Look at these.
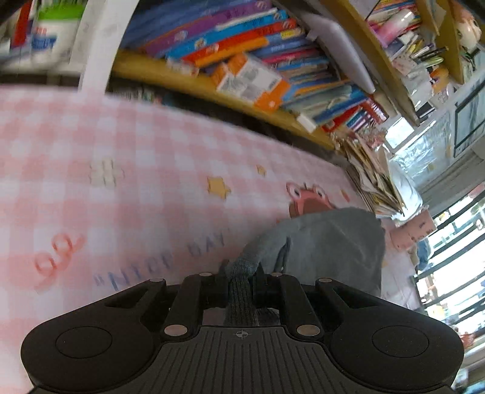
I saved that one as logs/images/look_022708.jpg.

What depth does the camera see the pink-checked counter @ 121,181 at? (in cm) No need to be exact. 20 cm
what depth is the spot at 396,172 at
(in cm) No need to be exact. 135 cm
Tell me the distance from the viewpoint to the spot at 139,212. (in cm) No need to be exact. 20 cm
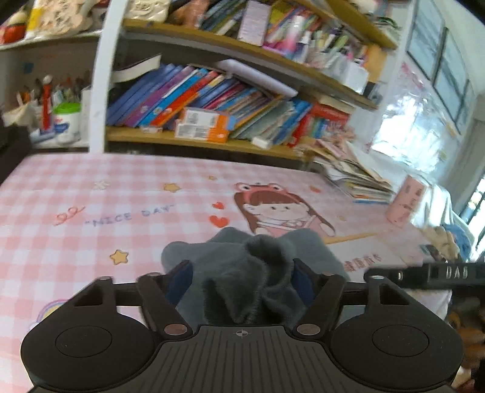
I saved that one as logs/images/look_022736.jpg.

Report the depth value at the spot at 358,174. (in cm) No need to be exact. 62 cm
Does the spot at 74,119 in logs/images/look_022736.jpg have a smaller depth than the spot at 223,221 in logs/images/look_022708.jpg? nope
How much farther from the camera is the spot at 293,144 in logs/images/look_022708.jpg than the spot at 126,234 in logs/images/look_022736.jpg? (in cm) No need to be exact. 27 cm
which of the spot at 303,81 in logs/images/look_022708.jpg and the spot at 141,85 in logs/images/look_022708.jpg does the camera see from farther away the spot at 303,81 in logs/images/look_022708.jpg
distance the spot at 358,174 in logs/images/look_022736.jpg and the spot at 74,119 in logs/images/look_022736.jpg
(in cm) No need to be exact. 82 cm
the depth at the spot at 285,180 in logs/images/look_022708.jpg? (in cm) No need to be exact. 39 cm
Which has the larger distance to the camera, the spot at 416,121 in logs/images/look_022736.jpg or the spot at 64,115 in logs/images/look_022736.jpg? the spot at 416,121 in logs/images/look_022736.jpg
